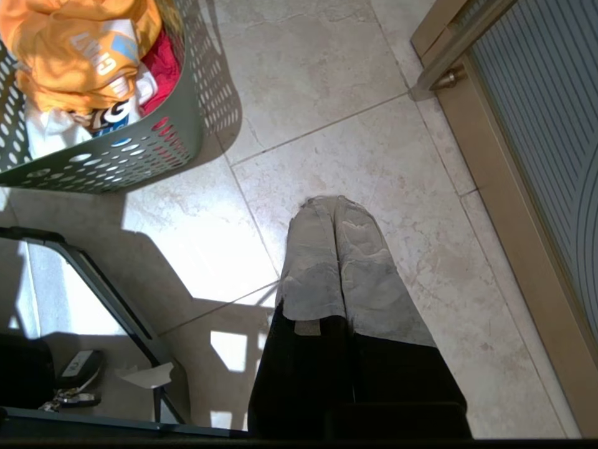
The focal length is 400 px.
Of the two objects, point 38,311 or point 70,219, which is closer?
point 38,311

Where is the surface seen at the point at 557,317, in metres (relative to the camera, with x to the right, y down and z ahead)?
(0.398, 0.143, 0.615)

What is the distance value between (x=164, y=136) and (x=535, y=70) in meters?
0.445

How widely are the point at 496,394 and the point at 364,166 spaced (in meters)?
0.440

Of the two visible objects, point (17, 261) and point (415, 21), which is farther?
point (415, 21)

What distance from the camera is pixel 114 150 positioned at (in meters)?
0.395

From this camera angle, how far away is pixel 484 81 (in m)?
0.576

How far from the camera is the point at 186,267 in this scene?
628 mm

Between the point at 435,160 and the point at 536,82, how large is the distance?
206 mm

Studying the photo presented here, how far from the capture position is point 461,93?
62.3 centimetres

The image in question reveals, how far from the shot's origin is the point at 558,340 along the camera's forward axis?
24.94 inches

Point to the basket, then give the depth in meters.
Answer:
(159, 143), 0.427 meters

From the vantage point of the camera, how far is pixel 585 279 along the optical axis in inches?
21.86

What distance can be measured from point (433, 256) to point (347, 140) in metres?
0.240

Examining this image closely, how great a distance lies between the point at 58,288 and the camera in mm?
389

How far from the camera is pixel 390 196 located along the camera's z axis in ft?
2.187

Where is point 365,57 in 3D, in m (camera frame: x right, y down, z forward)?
(0.111, -0.281, 0.676)
